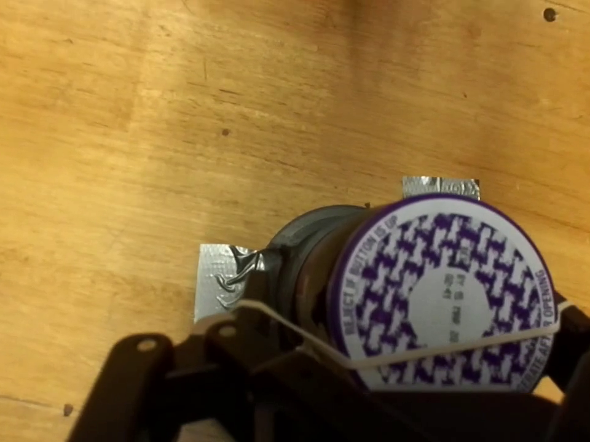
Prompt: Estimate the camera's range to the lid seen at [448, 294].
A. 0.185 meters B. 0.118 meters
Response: B. 0.118 meters

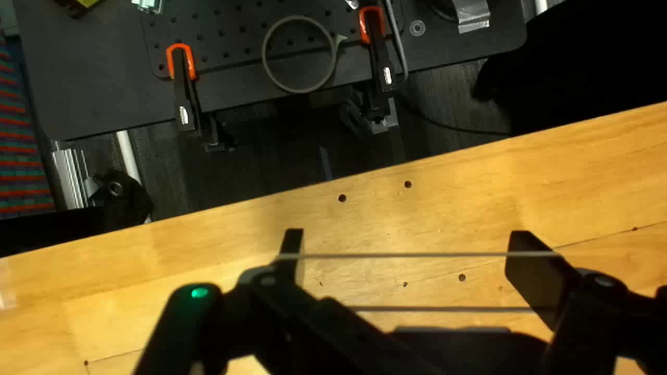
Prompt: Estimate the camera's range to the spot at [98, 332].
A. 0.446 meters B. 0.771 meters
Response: A. 0.446 meters

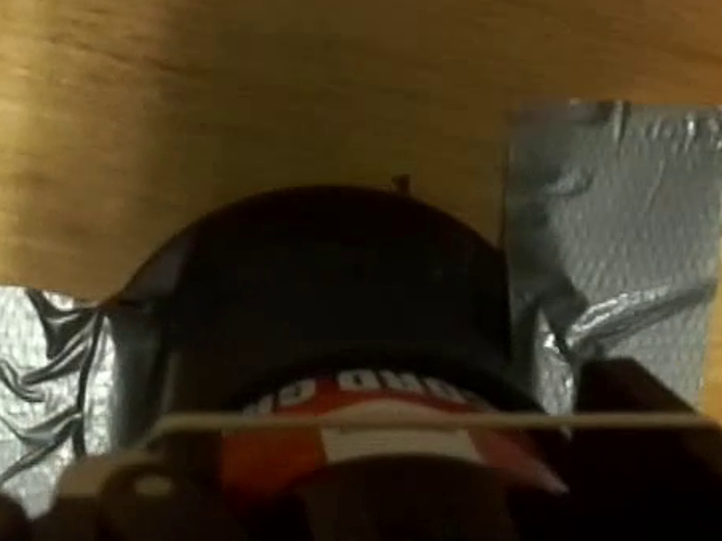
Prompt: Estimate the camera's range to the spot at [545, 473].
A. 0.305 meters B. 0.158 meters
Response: B. 0.158 meters

